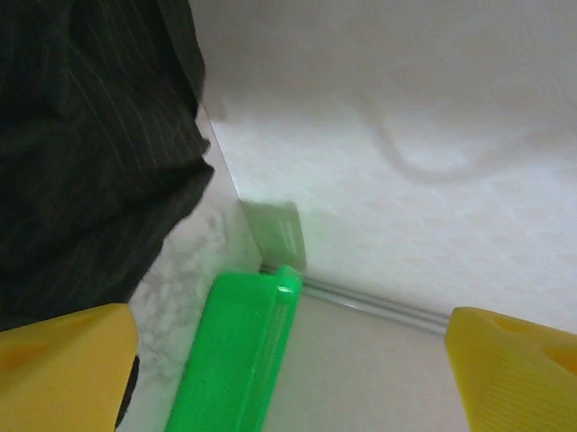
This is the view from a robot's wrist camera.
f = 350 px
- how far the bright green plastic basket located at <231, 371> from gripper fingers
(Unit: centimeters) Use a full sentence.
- Measured from the fingertips, the bright green plastic basket located at <231, 371> is 39.2 cm away.
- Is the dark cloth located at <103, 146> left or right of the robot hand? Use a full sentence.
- To grasp the dark cloth located at <103, 146>, the jaws have to slide left.
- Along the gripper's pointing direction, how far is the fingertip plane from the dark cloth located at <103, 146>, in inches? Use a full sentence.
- In the pointing direction, the distance still to close between the jaws and the dark cloth located at <103, 146> is 5.8 in.
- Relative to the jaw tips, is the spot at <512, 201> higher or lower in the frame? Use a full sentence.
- The spot at <512, 201> is higher in the frame.
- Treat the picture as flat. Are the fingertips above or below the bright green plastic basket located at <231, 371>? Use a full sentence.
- The fingertips appear above the bright green plastic basket located at <231, 371> in the picture.
